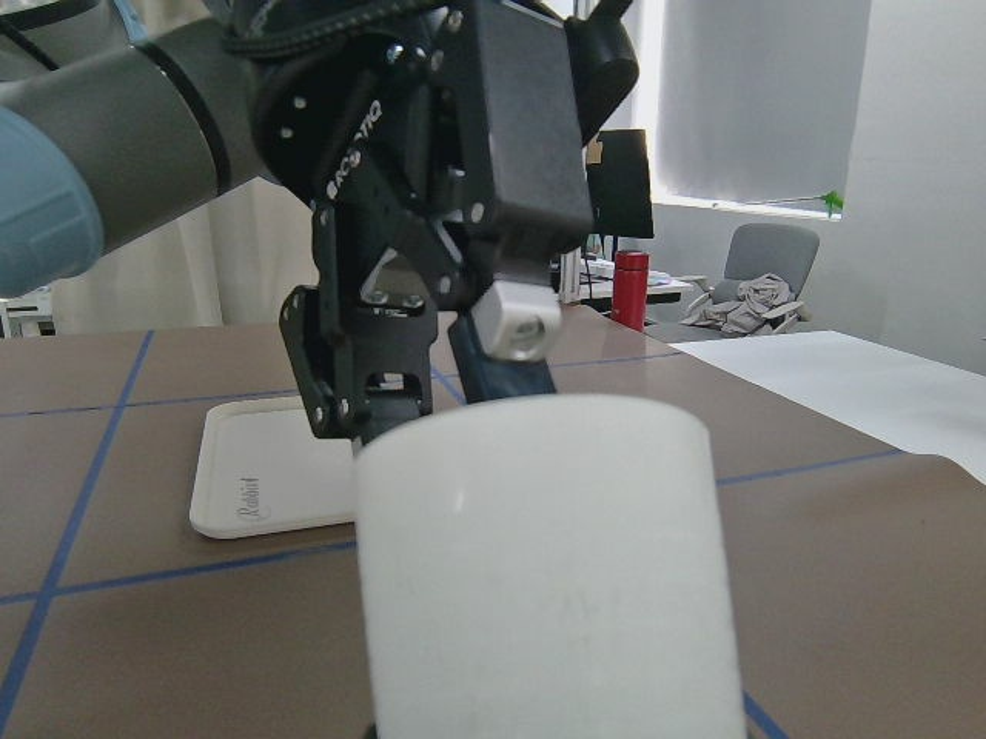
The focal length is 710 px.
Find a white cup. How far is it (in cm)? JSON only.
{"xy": [543, 561], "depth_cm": 12.2}
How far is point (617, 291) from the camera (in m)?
1.335
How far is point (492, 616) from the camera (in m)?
0.123
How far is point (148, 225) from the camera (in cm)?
30.3
